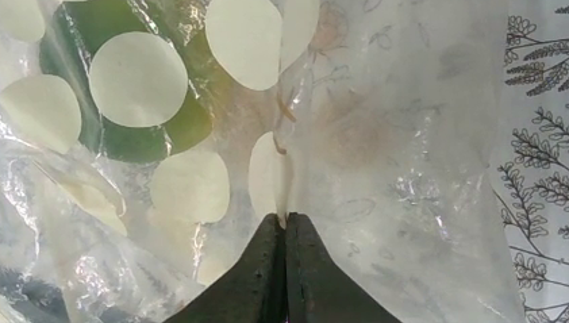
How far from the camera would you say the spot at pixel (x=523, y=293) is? 198 millimeters
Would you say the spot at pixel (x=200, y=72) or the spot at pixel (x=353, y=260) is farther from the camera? the spot at pixel (x=353, y=260)
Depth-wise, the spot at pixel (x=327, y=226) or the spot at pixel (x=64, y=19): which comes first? the spot at pixel (x=64, y=19)
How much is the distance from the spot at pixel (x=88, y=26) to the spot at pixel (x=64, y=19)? 8 millimeters
